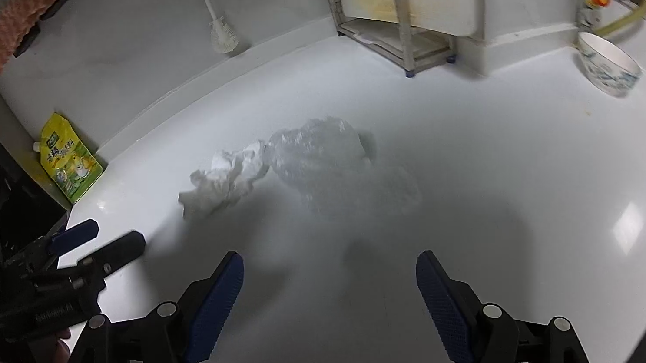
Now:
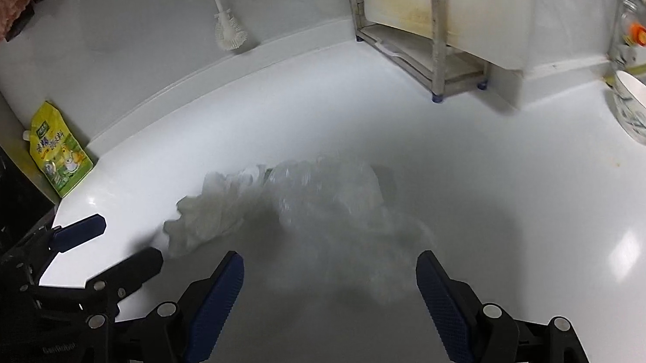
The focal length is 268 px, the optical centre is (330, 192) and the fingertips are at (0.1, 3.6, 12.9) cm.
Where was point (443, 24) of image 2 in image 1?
[405, 8]
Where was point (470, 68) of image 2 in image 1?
[437, 45]
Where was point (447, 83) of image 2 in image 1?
[417, 60]
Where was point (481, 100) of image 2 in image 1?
[450, 72]
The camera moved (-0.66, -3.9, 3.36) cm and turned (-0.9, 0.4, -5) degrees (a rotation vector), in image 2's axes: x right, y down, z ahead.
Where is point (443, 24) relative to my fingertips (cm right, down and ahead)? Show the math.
Same point in image 1: (405, 8)
Lens distortion: too large to triangulate
Estimated depth ≈ 18.8 cm
Right of the camera ≈ 10.1 cm
Down from the camera ≈ -14.9 cm
From the fingertips = (right, down, depth) − fingertips = (10.1, -14.9, 18.8) − (0.1, 3.6, 12.9) = (10.0, -18.5, 5.9) cm
Between the fingers? no
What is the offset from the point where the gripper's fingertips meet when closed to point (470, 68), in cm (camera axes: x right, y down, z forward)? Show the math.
Same point in image 1: (437, 45)
Lens distortion: too large to triangulate
Estimated depth ≈ 25.2 cm
Right of the camera ≈ 16.1 cm
Down from the camera ≈ -14.2 cm
From the fingertips = (right, down, depth) − fingertips = (16.1, -14.2, 25.2) − (0.1, 3.6, 12.9) = (16.0, -17.8, 12.3) cm
Between the fingers? no
